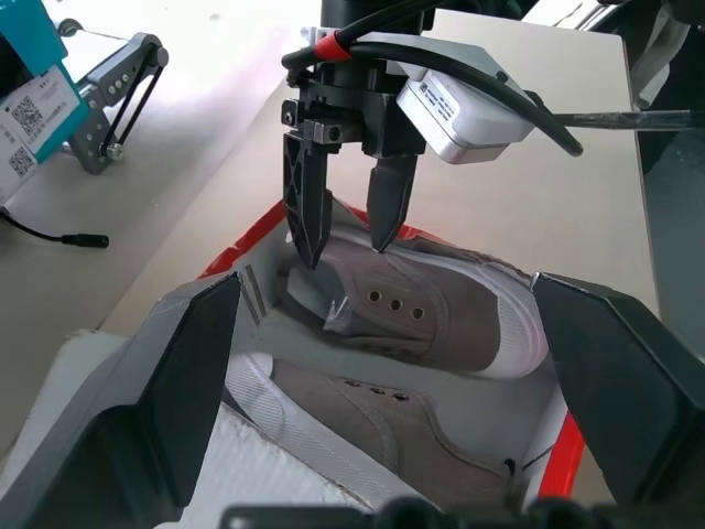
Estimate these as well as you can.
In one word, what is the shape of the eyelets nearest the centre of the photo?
Round
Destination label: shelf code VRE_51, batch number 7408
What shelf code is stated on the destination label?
The shelf code stated on the label is VRE_51.
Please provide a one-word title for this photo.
Footwear
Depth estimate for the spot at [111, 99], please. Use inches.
14.5 inches
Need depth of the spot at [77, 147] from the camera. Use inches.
14.1 inches
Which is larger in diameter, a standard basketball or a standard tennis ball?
A standard basketball is larger in diameter than a standard tennis ball.
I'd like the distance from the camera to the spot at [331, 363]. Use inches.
10.8 inches
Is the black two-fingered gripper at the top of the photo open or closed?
The gripper is open.
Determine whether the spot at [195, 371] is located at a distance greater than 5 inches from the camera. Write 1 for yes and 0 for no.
0
